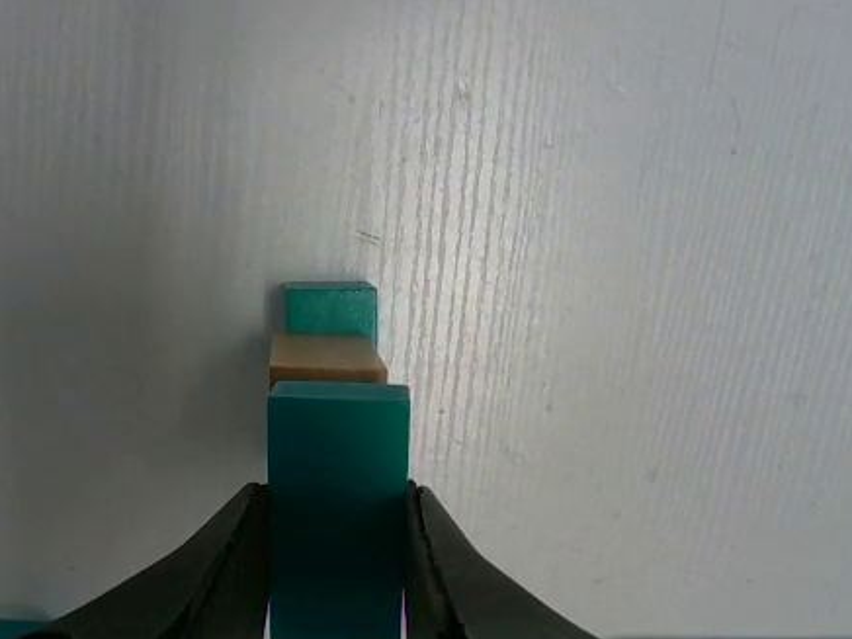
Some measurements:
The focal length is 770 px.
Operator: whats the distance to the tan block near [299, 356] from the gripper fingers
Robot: 1.5 in.
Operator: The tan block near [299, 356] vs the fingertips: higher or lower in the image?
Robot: Higher.
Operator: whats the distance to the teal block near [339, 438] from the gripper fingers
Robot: 0.8 in.
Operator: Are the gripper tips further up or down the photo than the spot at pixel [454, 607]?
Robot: Up.
